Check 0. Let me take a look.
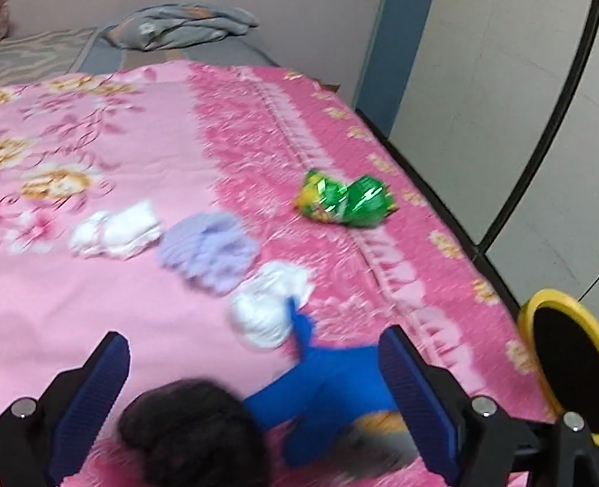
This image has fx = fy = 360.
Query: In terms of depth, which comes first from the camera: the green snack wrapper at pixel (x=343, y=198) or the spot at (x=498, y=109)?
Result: the green snack wrapper at pixel (x=343, y=198)
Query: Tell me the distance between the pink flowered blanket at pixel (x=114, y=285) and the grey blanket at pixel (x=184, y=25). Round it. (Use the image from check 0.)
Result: about 1.05 m
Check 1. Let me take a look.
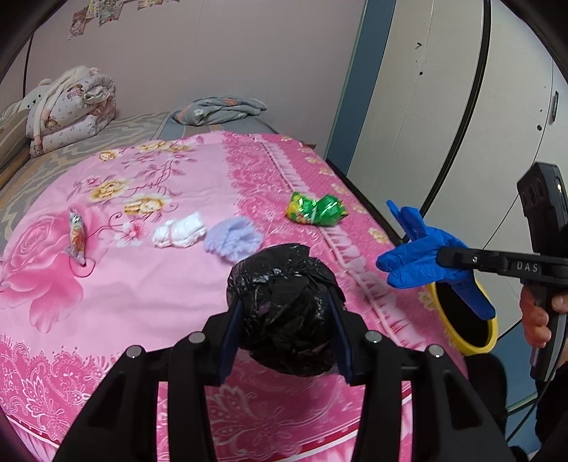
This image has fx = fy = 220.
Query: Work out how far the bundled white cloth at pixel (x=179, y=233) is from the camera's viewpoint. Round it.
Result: about 0.29 m
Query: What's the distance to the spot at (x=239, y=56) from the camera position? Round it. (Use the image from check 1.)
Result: about 1.11 m
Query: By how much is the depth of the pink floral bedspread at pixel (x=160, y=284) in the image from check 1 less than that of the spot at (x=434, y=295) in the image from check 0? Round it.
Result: 0.10 m
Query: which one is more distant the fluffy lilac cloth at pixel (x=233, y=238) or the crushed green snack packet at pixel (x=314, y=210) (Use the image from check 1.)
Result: the crushed green snack packet
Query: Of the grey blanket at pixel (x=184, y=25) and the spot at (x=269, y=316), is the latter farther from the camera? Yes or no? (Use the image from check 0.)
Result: no
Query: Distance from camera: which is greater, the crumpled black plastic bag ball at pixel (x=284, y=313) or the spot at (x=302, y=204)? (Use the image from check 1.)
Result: the spot at (x=302, y=204)
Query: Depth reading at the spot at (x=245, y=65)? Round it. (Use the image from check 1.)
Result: about 1.17 m
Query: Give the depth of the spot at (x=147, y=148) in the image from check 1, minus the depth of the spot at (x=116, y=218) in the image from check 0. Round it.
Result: 0.30 m
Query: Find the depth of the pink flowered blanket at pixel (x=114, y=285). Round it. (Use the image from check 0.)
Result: about 0.26 m
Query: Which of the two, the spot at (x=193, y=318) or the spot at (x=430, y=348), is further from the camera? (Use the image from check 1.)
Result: the spot at (x=193, y=318)
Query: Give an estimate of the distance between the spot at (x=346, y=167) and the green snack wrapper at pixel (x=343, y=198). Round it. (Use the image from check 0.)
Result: about 0.14 m
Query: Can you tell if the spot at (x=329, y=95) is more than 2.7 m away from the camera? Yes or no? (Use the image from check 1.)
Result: no
